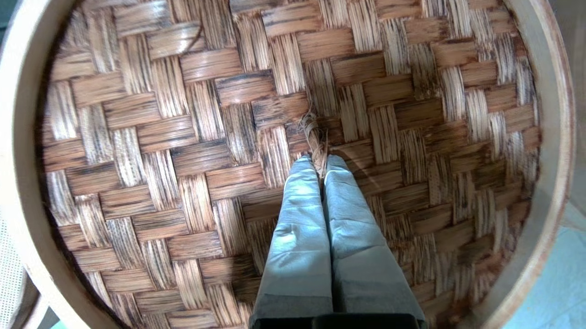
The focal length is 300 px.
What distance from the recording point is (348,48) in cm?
16.6

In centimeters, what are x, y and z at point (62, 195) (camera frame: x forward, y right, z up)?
(16.7, -13.1, -1.6)

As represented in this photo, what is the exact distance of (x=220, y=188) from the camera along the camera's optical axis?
0.175 m

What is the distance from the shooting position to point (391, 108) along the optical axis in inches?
6.74

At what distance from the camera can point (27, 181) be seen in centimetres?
15.5

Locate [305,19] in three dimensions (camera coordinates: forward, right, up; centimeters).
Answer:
(16.3, 0.6, 8.2)

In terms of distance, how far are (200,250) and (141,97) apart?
0.310ft

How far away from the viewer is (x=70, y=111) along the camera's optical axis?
15.8cm

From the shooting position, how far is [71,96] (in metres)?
0.156

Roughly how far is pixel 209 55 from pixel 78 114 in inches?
3.03

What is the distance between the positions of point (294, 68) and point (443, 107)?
0.297 ft

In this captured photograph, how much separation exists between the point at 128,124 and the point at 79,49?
1.68 inches

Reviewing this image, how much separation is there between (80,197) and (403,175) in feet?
0.610

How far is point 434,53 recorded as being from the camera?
0.173m

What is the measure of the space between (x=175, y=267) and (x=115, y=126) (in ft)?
0.294

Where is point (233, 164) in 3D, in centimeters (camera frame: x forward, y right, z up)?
(17.3, -3.5, 0.2)

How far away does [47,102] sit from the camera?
0.155 meters

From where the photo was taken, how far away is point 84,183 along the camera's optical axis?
0.169 metres
